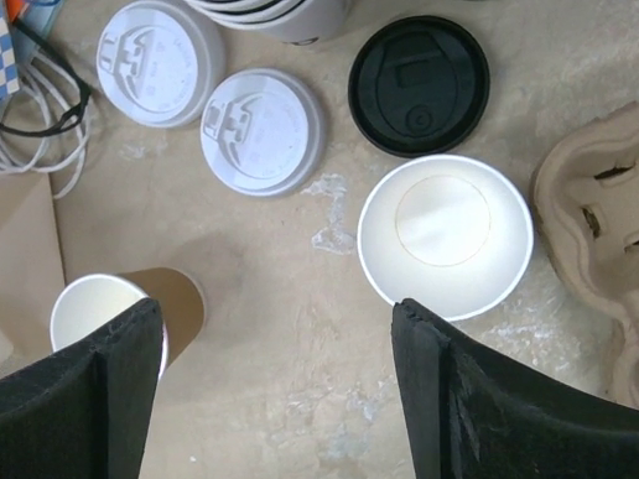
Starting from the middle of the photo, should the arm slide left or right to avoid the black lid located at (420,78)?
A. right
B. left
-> B
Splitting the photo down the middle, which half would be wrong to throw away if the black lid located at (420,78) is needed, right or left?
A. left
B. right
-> B
